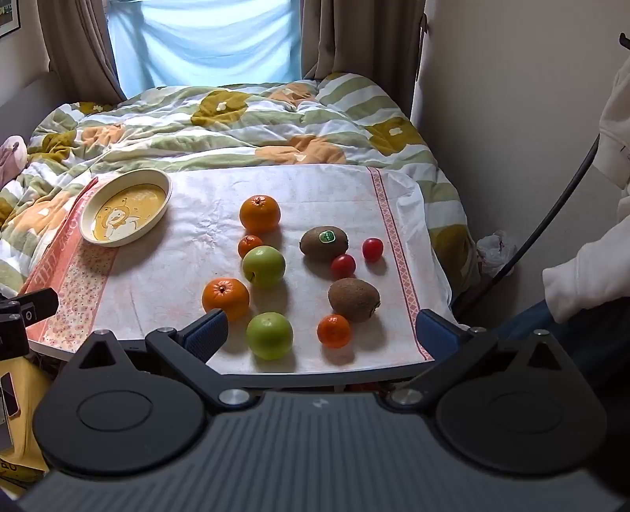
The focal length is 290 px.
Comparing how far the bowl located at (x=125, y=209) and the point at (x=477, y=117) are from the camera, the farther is the point at (x=477, y=117).
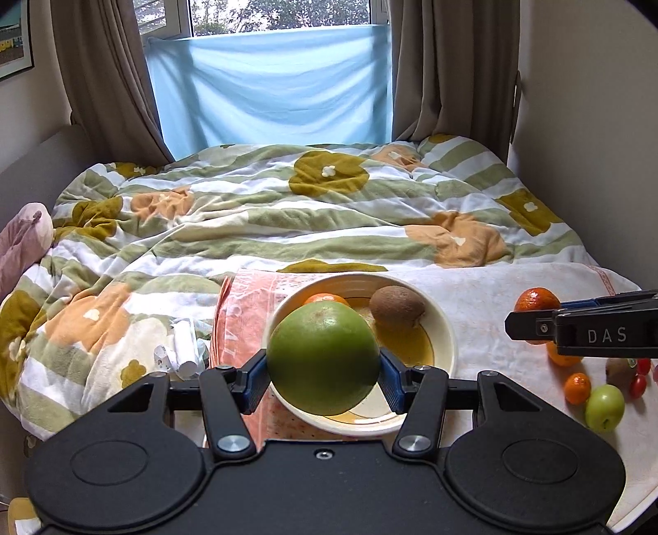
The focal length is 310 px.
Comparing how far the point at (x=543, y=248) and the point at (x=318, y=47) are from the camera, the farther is the point at (x=318, y=47).
